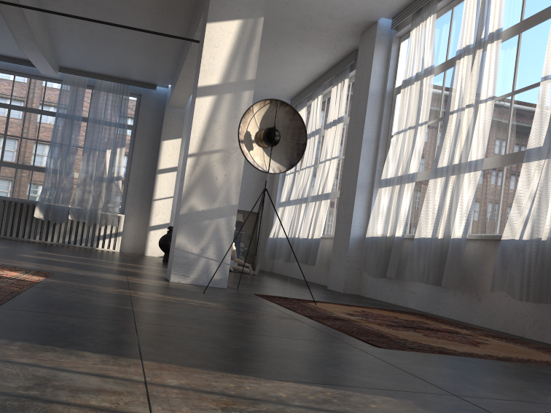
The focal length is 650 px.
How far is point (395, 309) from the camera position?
22.4ft

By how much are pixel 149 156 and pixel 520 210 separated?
438 inches

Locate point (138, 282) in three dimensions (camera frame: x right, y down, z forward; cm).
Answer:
(-125, 69, 584)

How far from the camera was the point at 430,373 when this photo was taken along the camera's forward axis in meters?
2.73

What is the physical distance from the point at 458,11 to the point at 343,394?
6.72 m

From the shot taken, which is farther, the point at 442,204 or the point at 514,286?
the point at 442,204

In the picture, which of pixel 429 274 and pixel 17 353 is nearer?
pixel 17 353

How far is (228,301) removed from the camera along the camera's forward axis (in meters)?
5.08

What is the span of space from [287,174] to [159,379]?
1247 cm

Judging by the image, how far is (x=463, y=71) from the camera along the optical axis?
707 cm

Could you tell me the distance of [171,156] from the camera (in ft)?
49.4

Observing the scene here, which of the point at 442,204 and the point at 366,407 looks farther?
the point at 442,204

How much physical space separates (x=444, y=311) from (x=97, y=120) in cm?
1043

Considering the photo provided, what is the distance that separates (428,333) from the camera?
4.52 metres

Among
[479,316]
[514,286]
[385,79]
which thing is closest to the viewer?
[514,286]

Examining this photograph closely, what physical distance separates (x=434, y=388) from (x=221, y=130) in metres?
4.73

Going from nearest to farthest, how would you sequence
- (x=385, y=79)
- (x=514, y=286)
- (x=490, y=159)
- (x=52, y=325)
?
(x=52, y=325) → (x=514, y=286) → (x=490, y=159) → (x=385, y=79)

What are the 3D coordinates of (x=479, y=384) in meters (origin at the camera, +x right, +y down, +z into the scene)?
(0.82, 0.72, 2.59)

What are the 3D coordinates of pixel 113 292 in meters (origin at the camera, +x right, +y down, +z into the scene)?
(-1.14, 0.60, 4.51)

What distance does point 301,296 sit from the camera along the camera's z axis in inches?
273

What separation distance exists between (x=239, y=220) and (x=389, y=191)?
25.1 ft

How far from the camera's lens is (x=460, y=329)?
526 cm

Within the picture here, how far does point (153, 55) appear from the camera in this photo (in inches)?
503
